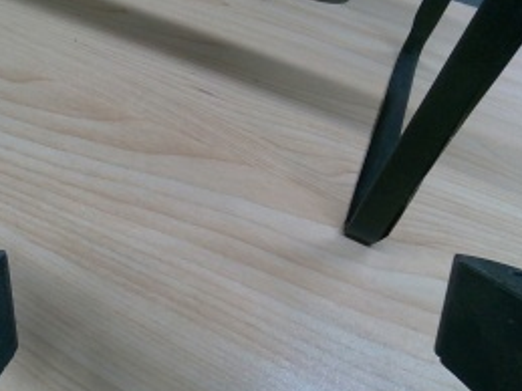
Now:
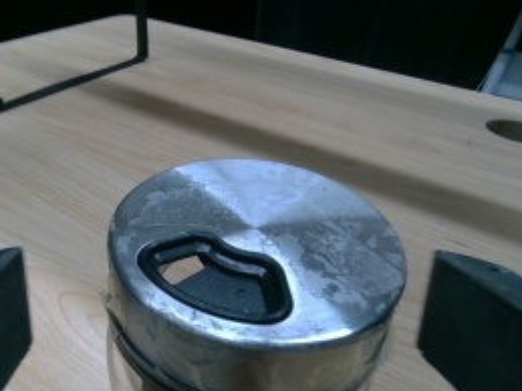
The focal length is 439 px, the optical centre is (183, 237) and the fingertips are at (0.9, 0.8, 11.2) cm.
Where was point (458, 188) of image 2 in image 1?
[231, 40]
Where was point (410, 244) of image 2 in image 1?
[148, 92]
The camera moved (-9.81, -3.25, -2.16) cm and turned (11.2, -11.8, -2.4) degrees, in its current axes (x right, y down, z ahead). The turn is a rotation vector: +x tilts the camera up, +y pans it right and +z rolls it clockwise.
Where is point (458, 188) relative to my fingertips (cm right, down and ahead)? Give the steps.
Match in image 1: (231, 40)
Lens distortion: small
Without the rotation = (231, 40) rotated by (-11.2, 11.8, 2.4) degrees = (326, 134)
Parallax in x = 326 - 458 = -132 px
Pixels from centre = 326 - 183 = 143 px
Depth = (focal length · move right - pixels from centre · move ahead) / parallax = (439 · (-9.81) - 143 · (-2.16)) / (-132) = (-4306.59 - (-308.88)) / (-132) = -3997.71 / (-132) = 30.3 cm
Right of the camera ≈ 19.2 cm
Down from the camera ≈ -3.4 cm
From the fingertips = (right, down, depth) - fingertips = (19.2, -3.4, 30.3) - (0.9, 0.8, 11.2) = (18.3, -4.2, 19.1) cm
Between the fingers? no
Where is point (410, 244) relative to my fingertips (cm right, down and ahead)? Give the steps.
Match in image 1: (148, 92)
Lens distortion: small
Without the rotation = (148, 92) rotated by (-11.2, 11.8, 2.4) degrees = (243, 183)
Parallax in x = 243 - 410 = -167 px
Pixels from centre = 243 - 183 = 60 px
Depth = (focal length · move right - pixels from centre · move ahead) / parallax = (439 · (-9.81) - 60 · (-2.16)) / (-167) = (-4306.59 - (-129.6)) / (-167) = -4176.99 / (-167) = 25.0 cm
Right of the camera = (x - centre x) · depth / focal length = (410 - 183) · 25.0 / 439 = 12.9 cm
Down from the camera = (y - centre y) · depth / focal length = (244 - 237) · 25.0 / 439 = 0.4 cm
From the fingertips = (right, down, depth) - fingertips = (12.9, 0.4, 25.0) - (0.9, 0.8, 11.2) = (12.0, -0.4, 13.8) cm
Between the fingers? no
